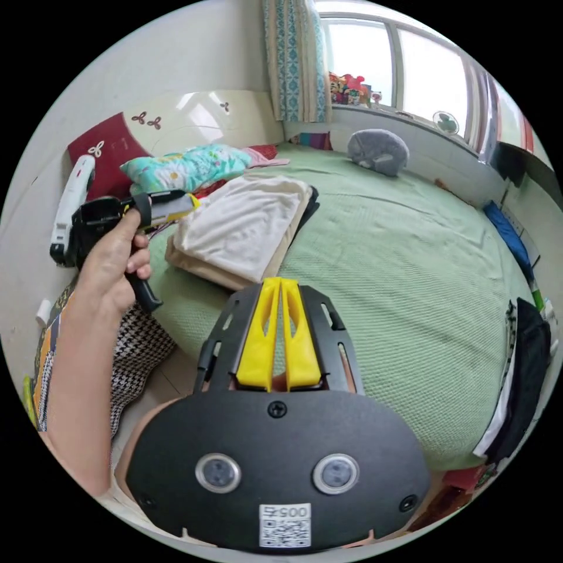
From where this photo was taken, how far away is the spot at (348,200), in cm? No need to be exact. 54 centimetres, roughly.
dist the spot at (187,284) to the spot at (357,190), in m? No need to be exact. Roughly 0.74 metres.
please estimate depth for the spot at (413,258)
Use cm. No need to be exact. Its depth is about 36 centimetres.
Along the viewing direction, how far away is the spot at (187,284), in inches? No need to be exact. I'd say 15 inches.
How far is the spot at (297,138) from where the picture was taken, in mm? I'd say 1308 millimetres.
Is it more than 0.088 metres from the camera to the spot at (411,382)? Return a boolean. true
